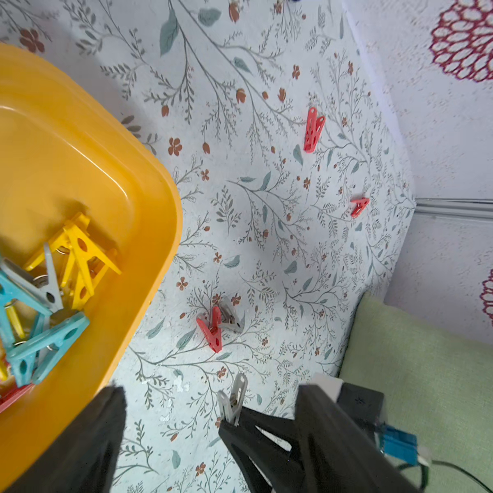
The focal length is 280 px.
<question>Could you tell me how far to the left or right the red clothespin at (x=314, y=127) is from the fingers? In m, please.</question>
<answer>right 0.144 m</answer>
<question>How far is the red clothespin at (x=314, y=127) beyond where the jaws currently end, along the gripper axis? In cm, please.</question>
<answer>37.1 cm</answer>
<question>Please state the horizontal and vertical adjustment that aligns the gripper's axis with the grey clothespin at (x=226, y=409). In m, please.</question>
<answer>right 0.009 m; down 0.157 m</answer>
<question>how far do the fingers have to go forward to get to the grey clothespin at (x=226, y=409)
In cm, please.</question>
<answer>10.2 cm</answer>
